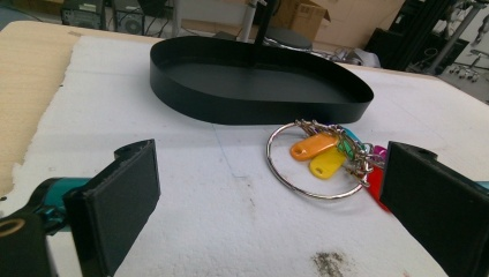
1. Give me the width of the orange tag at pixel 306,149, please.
0.019 metres.
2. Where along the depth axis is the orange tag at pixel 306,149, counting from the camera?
0.236 metres.
